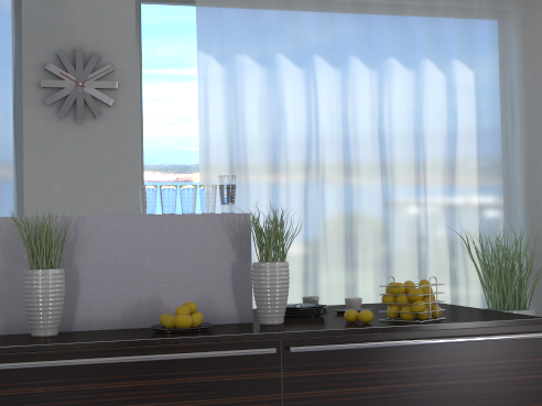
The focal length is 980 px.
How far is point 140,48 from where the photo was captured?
23.2ft

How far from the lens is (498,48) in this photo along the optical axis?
7.54 m

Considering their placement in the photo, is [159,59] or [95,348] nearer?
[95,348]

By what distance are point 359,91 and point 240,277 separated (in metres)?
3.56

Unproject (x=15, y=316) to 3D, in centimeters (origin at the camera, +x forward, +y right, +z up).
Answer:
(378, -97, -43)

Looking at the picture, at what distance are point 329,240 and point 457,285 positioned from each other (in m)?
1.08

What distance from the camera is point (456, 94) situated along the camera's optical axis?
24.5 feet

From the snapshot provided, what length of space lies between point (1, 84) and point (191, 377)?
3.81 m

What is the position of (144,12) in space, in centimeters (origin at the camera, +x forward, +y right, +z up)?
(711, -91, 138)

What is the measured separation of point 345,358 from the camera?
3.58m

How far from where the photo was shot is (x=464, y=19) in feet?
24.5

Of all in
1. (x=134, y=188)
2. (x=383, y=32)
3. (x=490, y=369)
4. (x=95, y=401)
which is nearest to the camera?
(x=95, y=401)

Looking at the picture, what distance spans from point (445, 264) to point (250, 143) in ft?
5.68

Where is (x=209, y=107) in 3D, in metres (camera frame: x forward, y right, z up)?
(7.02, -0.43, 0.69)

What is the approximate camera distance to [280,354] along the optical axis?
11.6 ft

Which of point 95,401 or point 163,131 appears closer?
point 95,401

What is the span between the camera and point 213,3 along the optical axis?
7021 mm

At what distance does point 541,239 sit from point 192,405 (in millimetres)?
4753

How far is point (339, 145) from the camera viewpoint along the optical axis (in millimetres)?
7165

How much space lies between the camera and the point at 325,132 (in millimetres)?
7189

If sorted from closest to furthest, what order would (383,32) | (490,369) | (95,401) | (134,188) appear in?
(95,401), (490,369), (134,188), (383,32)

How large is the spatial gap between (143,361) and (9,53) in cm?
386

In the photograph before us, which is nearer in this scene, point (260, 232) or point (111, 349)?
point (111, 349)
